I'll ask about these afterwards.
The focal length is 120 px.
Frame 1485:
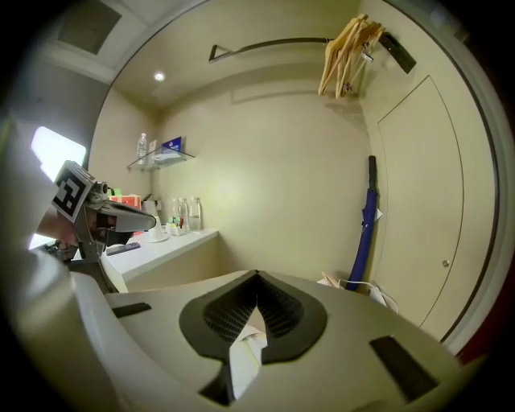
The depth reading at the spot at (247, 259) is 27 inches.
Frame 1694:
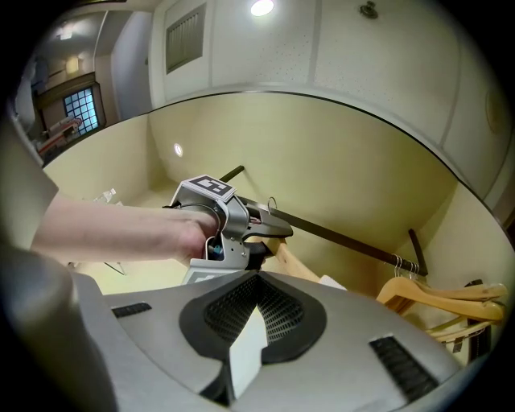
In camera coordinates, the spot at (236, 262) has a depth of 5 inches.
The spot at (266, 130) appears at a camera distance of 14 inches.
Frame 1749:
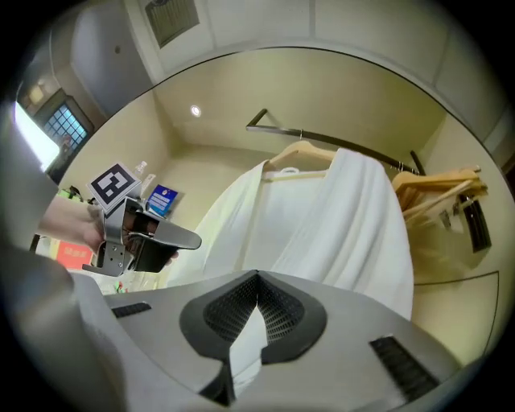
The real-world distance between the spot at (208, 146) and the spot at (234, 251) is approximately 37 inches.
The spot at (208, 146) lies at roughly 34 inches from the camera.
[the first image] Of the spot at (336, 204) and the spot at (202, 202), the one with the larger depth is the spot at (202, 202).
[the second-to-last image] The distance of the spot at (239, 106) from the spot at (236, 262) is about 19 inches.
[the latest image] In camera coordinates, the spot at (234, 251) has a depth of 10 inches.
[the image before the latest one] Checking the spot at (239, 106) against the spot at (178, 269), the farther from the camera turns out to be the spot at (178, 269).
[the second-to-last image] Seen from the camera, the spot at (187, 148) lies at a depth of 23 inches.
